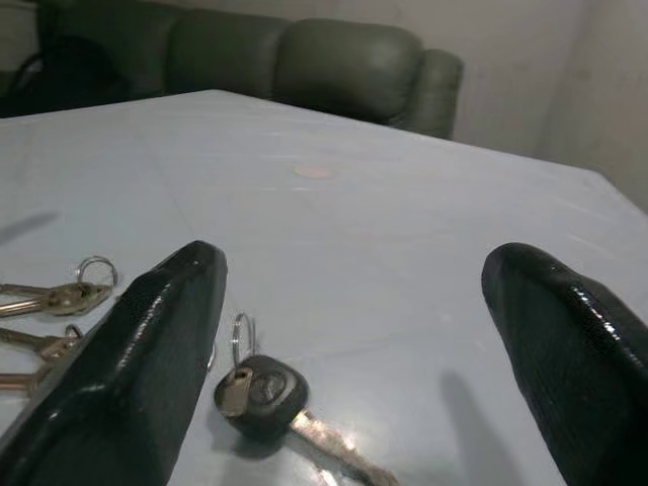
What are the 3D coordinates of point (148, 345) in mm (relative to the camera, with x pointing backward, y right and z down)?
(-61, -26, 17)

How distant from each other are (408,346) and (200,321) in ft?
0.489

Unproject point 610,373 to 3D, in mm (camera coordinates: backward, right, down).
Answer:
(-61, 43, 21)

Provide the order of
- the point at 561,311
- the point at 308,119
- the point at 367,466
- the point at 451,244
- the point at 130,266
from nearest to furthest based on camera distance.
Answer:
the point at 561,311, the point at 367,466, the point at 130,266, the point at 451,244, the point at 308,119

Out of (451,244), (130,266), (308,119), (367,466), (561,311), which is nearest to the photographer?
(561,311)

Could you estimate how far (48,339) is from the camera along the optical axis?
0.179 metres

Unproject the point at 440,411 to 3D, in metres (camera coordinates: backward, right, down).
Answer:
(-0.176, 0.050, 0.076)

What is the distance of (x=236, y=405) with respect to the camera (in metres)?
0.150

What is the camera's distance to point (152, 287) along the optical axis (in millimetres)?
73

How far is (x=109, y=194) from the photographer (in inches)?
12.97

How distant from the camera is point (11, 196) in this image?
30.3cm

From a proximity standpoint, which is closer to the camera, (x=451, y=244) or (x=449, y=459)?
(x=449, y=459)

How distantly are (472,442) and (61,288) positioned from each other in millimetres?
207

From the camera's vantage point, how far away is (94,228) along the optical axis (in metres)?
0.276

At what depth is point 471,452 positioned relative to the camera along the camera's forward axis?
160 millimetres

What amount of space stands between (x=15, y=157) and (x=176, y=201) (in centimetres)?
17.3

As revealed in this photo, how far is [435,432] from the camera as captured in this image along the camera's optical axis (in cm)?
16.6

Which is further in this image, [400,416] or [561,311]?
[400,416]

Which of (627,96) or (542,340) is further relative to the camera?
(627,96)

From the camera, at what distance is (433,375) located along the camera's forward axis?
19.4 cm

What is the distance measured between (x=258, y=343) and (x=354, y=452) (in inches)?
2.66

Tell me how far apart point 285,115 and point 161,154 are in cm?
34.3
